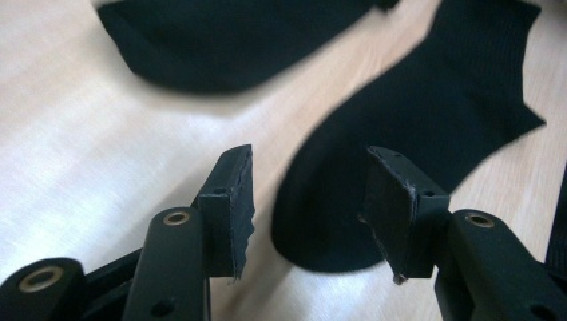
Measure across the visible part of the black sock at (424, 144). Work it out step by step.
Actual span ≈ 7.5 cm
Opposite edges: (366, 87), (461, 181)
Span in the image = √((461 − 366)² + (181 − 87)²) = 134 px
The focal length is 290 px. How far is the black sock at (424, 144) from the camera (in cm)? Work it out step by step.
Depth = focal length × actual span ÷ span in the image = 290 × 7.5 ÷ 134 = 16.2 cm
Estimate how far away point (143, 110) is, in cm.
13.1
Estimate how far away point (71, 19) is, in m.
0.140
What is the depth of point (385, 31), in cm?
19.3
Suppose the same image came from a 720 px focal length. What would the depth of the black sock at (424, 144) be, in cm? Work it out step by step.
Depth = focal length × actual span ÷ span in the image = 720 × 7.5 ÷ 134 = 40.3 cm
